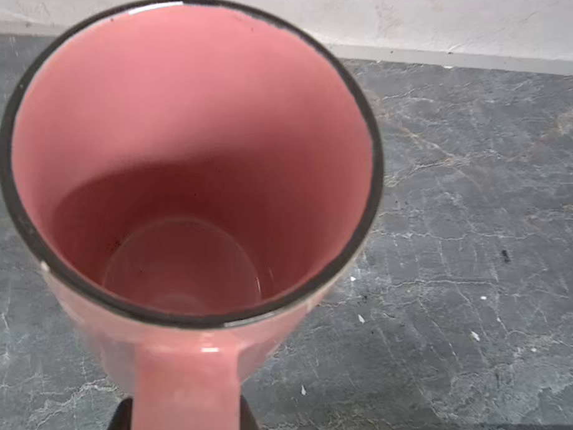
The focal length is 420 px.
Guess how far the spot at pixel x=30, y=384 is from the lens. 0.212m
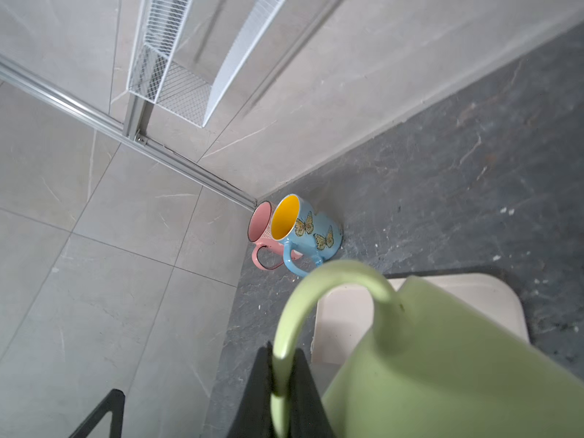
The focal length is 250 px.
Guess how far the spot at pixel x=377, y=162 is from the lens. 0.478m
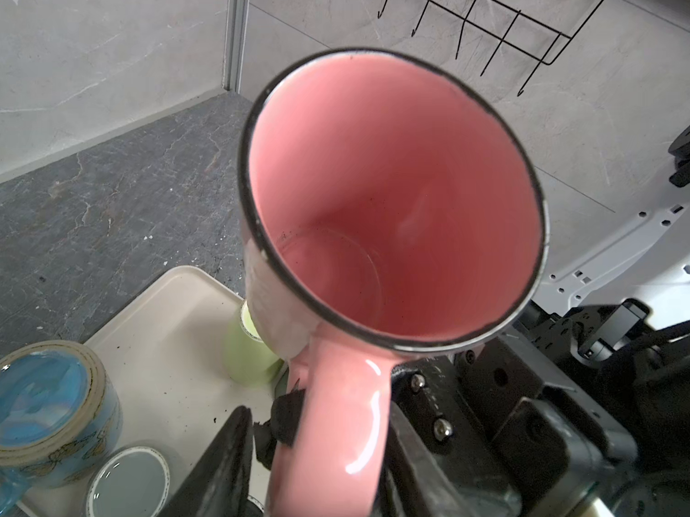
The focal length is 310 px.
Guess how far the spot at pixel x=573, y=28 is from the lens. 0.537m
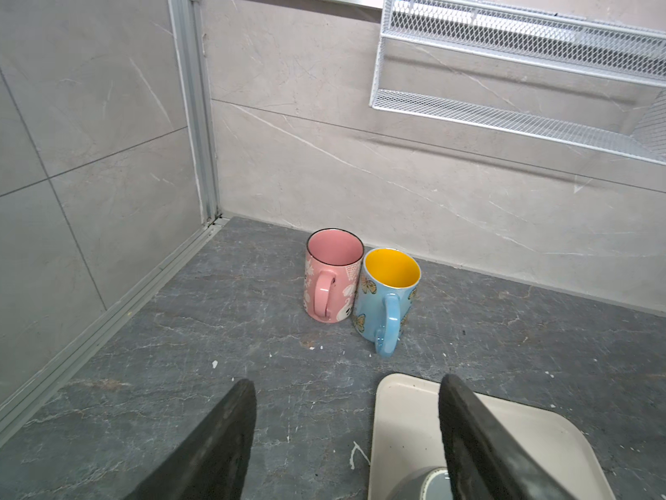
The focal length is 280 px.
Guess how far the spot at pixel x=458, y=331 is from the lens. 0.469m
